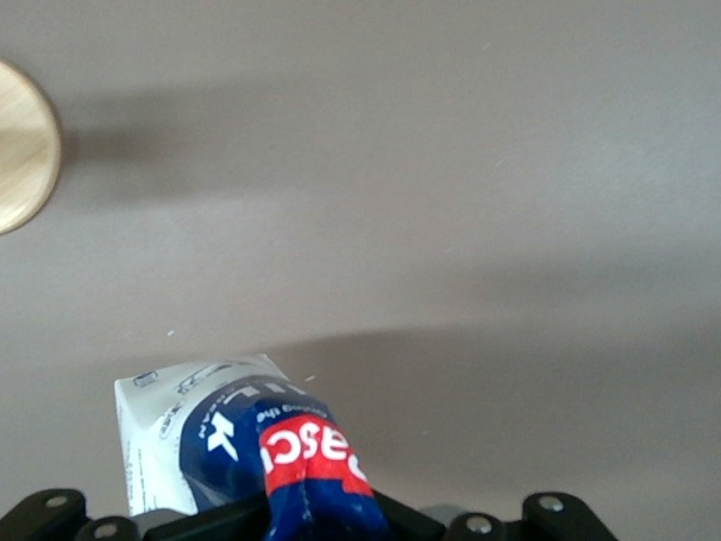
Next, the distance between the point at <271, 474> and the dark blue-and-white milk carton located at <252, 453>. ~1.8 cm
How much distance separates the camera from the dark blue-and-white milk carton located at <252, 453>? It's about 12.3 cm away.
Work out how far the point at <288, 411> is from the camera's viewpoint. 12.2 cm.
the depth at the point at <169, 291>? That's 38.1 cm.
